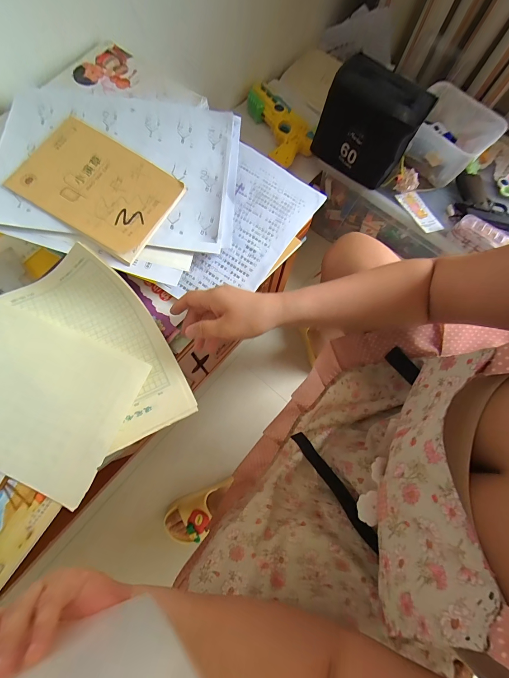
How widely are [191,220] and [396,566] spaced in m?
0.44

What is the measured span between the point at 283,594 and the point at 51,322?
0.44 meters

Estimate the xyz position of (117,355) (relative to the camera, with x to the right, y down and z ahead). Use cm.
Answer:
(-18.4, 2.2, 39.8)

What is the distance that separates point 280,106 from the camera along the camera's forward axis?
2.530ft

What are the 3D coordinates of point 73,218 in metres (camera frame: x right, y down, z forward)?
(-0.224, -0.149, 0.367)

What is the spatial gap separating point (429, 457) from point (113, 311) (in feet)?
1.29

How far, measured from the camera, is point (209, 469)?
83.0 cm

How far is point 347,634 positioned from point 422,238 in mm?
755

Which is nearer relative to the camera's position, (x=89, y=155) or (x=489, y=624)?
(x=489, y=624)

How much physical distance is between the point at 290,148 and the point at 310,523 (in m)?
0.82

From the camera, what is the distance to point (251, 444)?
0.83 meters

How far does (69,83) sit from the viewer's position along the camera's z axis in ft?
1.41

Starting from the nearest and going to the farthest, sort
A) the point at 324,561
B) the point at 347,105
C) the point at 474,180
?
the point at 324,561 → the point at 347,105 → the point at 474,180

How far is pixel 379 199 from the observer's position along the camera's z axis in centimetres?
70.8

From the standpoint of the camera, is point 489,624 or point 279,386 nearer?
point 489,624

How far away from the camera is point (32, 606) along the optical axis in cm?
21.6

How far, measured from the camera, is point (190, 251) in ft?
1.31

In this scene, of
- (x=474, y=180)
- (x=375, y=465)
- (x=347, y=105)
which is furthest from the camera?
(x=474, y=180)

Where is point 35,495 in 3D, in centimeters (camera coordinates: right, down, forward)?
(-25.7, 18.5, 35.0)

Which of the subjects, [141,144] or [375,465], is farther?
[141,144]

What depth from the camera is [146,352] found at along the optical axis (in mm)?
397

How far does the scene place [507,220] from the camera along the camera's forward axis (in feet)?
2.27

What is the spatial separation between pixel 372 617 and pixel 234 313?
1.242 feet
